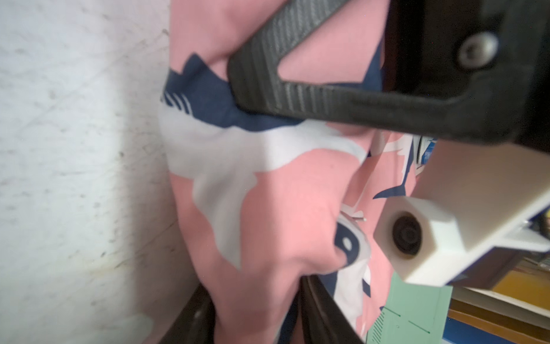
range to the point at column 417, row 211 = 9 cm.
range to the point at column 156, row 140 = 7 cm.
range to the point at column 350, row 138 = 7 cm.
range to the point at column 158, row 306 = 8 cm.
range to the point at column 251, row 89 = 5 cm.
range to the point at column 74, row 246 = 6 cm.
Distance (the point at column 142, row 197, the point at column 417, row 211) = 11 cm.
